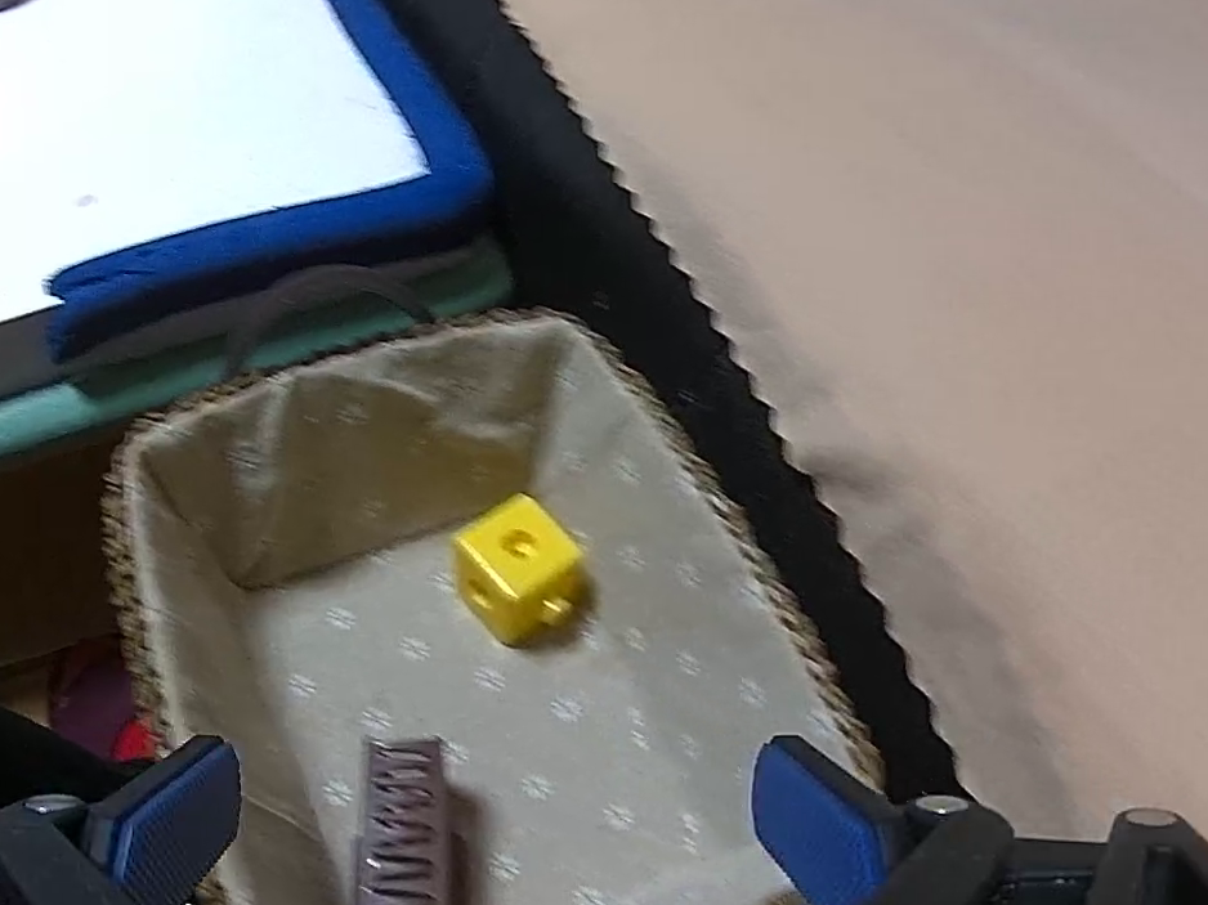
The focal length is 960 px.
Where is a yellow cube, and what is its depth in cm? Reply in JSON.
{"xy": [519, 574], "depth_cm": 34.8}
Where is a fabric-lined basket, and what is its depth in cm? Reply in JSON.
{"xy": [283, 516], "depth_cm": 35.8}
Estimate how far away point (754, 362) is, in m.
0.320
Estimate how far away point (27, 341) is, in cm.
39.6
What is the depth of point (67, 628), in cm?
57.2
